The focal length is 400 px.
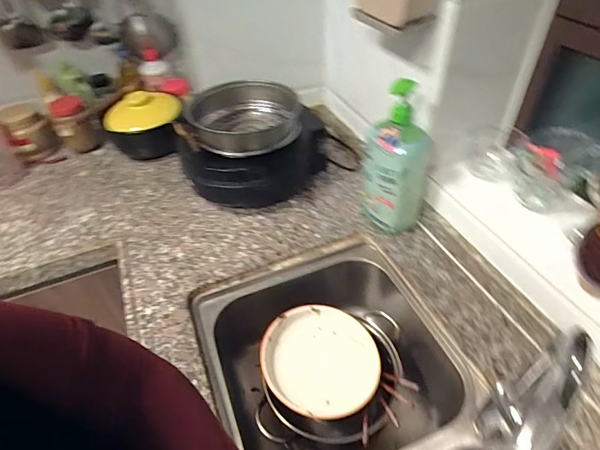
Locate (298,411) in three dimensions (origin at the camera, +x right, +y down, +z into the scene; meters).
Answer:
(-0.002, 0.292, 0.621)

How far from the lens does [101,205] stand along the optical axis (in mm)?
924

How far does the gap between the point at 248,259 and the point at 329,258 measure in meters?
0.161

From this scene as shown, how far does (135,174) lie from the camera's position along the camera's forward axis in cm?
102.1

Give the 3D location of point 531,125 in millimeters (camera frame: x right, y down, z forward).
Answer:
(461, -199, 793)

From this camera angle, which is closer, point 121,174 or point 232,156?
point 232,156

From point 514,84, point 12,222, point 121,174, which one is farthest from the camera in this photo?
point 121,174

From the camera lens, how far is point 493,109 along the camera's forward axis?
76.1cm

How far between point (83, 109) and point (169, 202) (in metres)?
0.389

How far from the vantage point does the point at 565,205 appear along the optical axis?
2.181 ft

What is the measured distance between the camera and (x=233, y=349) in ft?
2.463

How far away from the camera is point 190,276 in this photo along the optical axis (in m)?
0.749

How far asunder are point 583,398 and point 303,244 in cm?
49.4

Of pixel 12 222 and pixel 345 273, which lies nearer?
pixel 345 273

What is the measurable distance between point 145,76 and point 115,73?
13.3cm

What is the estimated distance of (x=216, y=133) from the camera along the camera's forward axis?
2.499 feet

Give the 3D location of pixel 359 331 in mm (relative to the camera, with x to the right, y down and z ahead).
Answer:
(110, 196, 733)

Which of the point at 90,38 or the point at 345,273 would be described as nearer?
the point at 345,273

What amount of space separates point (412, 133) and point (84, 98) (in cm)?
88.6

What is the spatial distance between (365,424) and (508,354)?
0.802 ft

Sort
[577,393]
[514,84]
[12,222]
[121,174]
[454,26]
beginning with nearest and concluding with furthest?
1. [577,393]
2. [454,26]
3. [514,84]
4. [12,222]
5. [121,174]

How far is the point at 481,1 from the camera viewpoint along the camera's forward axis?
60.9cm

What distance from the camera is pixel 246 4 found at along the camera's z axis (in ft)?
2.970
